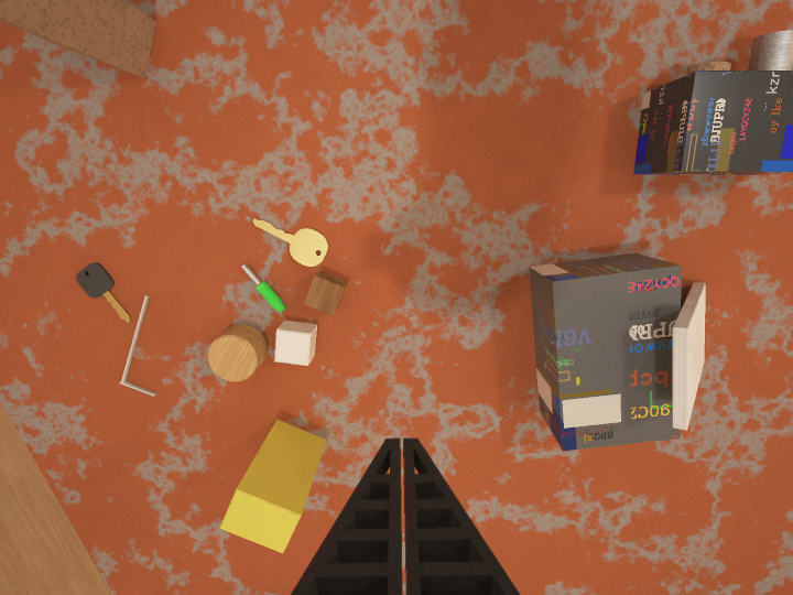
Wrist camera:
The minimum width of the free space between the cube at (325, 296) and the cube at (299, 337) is 1.7 centimetres.
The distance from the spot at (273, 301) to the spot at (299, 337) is 3.4 centimetres.
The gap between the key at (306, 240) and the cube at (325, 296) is 0.4 centimetres.
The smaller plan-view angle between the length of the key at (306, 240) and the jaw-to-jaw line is 28°.
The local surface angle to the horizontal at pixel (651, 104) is 90°.
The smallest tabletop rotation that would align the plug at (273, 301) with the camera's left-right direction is 51°.
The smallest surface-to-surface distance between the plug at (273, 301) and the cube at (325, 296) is 1.9 centimetres.
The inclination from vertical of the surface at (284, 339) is 90°.
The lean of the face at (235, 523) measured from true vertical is 90°.
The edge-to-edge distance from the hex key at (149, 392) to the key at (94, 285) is 0.5 centimetres.
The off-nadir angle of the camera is 13°.
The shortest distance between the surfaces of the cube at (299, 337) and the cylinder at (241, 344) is 1.2 centimetres.
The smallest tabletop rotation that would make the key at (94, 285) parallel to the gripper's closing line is 57°.
